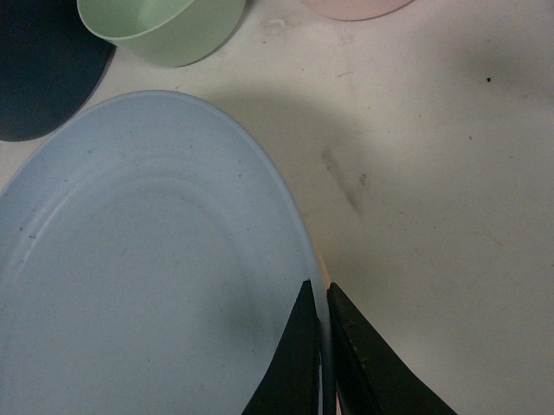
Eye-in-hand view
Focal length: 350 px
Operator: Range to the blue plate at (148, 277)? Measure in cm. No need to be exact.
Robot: 15 cm
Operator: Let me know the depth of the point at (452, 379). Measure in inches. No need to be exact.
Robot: 6 in
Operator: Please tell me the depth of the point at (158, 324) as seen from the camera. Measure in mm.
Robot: 140 mm
